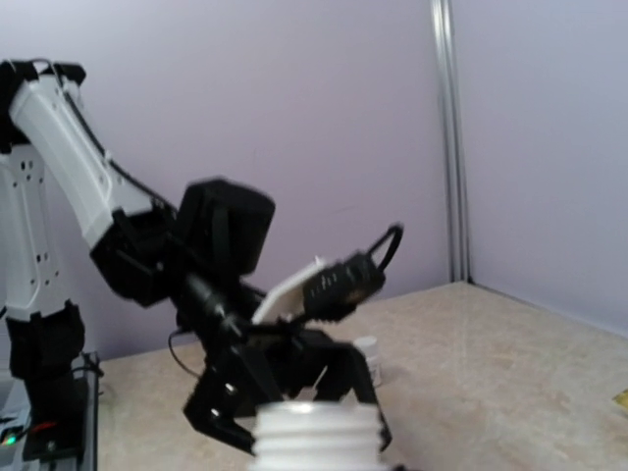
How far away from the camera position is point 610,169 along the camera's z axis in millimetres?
668

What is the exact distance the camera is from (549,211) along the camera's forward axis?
798mm

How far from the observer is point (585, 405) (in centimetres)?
50.0

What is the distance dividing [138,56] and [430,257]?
0.684 meters

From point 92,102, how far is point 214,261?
1.672 feet

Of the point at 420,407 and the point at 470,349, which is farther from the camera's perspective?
the point at 470,349

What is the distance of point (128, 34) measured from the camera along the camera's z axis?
2.447 feet

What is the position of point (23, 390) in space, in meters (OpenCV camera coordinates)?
(-0.423, 0.228, 0.663)

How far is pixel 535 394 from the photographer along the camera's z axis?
53.9cm

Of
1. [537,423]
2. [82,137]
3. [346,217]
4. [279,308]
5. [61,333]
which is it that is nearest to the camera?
[279,308]

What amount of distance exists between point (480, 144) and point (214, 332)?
0.740 m

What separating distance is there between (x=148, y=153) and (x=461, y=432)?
2.028 feet

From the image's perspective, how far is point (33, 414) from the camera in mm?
549

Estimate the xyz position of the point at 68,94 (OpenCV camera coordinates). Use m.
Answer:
(-0.235, -0.138, 0.451)

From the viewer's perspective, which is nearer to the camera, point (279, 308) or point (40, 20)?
point (279, 308)

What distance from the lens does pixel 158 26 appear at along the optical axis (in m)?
0.762

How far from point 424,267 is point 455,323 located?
259 millimetres

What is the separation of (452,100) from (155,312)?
2.296 ft

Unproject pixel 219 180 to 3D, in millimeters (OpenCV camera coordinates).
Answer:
(-74, -46, 410)

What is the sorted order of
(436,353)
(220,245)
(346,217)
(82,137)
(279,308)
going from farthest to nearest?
(346,217)
(436,353)
(82,137)
(220,245)
(279,308)

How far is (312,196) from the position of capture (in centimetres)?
91.1

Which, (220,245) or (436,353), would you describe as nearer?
(220,245)

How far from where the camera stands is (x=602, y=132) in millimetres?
671
